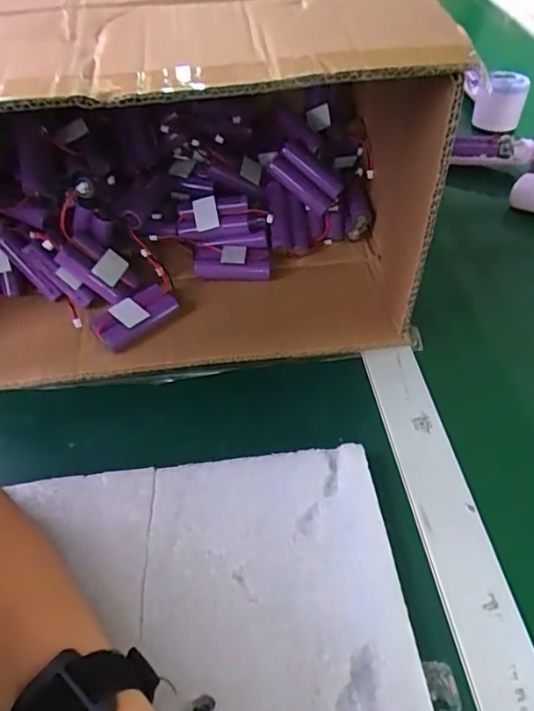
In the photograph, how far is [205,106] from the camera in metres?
0.478

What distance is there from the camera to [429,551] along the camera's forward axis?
1.082 ft

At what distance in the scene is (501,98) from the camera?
65.9 centimetres

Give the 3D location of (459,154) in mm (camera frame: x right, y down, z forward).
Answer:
(219, -228, 609)

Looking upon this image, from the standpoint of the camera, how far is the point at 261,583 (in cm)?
30.8

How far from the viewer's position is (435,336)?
0.697 m

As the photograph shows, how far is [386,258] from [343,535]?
26.0 cm

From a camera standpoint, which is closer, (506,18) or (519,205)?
(519,205)

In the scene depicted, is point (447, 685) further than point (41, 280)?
No

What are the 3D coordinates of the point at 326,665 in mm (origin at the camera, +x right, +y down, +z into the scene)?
(31, 164, 283)

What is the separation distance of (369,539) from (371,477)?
1.63 inches

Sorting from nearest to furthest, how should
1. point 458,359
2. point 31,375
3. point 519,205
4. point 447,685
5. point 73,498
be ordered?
point 447,685 → point 73,498 → point 31,375 → point 519,205 → point 458,359

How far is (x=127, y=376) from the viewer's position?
1.370 ft

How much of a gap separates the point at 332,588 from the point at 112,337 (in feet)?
0.808

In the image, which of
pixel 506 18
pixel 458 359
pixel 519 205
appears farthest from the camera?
pixel 506 18

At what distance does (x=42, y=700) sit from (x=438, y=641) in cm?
20.4

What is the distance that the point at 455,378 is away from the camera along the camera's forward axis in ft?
2.380

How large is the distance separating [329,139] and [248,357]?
24.7 centimetres

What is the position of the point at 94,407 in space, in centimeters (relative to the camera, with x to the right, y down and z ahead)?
(-13.0, 3.9, 40.3)

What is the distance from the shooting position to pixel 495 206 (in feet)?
1.962

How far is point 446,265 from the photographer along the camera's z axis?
637 millimetres

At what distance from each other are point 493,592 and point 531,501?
46.6 cm

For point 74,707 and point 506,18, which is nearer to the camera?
point 74,707
